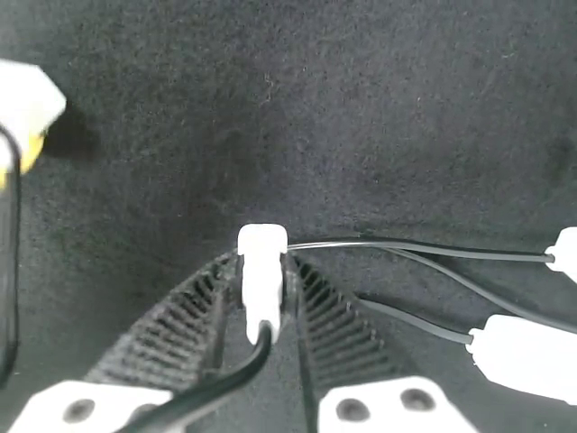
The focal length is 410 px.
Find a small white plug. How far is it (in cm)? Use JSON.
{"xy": [263, 243], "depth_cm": 13.0}
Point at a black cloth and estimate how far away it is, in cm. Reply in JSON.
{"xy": [413, 119], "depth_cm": 18.1}
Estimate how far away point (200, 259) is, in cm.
20.2
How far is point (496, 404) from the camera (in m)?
0.21
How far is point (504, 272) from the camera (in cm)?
19.5
